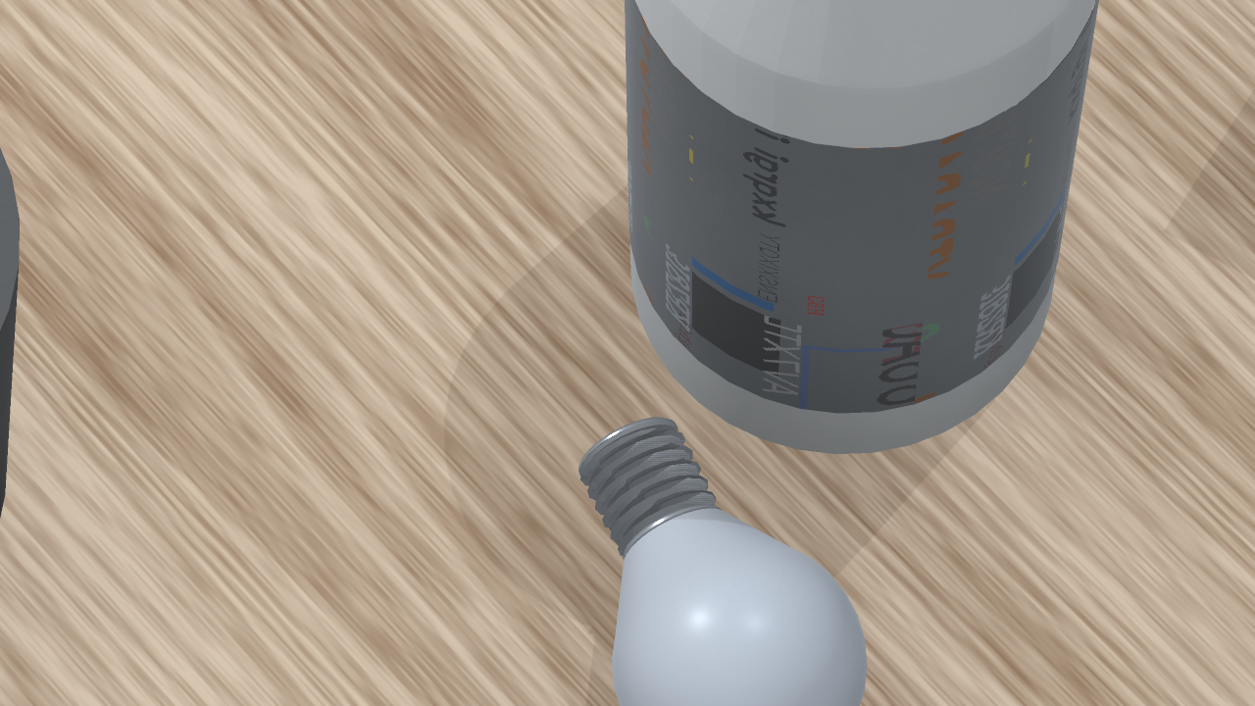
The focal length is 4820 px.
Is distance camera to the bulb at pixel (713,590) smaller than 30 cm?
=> No.
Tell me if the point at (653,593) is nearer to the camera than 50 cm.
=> No.
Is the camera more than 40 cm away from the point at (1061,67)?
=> Yes.
